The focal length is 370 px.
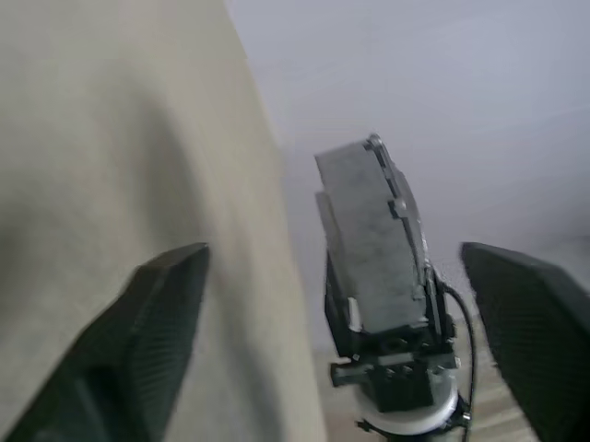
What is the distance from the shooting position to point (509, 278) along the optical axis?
81 mm

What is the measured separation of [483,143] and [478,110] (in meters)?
0.084

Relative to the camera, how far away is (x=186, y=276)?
8.6cm

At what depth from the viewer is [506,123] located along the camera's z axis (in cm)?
88.7

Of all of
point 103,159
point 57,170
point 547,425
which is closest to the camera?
point 547,425

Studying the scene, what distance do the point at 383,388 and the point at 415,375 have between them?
1.9 centimetres

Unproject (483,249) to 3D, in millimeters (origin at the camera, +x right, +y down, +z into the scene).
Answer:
(50, 7, 94)

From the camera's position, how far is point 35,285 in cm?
10.1

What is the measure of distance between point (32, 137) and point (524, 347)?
0.145 m

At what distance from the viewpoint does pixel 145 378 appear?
0.063 m

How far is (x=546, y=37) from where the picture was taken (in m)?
0.827

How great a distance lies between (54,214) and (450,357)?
190 mm

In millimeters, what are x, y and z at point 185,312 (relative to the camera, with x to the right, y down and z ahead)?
(-25, 20, 82)

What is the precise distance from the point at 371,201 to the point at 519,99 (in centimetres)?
94.0

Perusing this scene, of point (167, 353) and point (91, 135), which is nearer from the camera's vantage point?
point (167, 353)

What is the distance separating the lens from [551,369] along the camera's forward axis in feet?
0.220

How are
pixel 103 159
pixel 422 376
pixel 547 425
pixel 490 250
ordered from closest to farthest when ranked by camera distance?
pixel 547 425 < pixel 490 250 < pixel 103 159 < pixel 422 376

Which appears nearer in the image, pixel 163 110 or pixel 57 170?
pixel 57 170

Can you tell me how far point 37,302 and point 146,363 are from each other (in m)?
0.060

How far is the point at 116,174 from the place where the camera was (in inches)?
5.97

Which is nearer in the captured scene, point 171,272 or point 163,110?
point 171,272

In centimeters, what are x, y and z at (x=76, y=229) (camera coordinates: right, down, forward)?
(-7.3, 0.2, 12.1)

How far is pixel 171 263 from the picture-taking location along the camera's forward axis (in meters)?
0.081
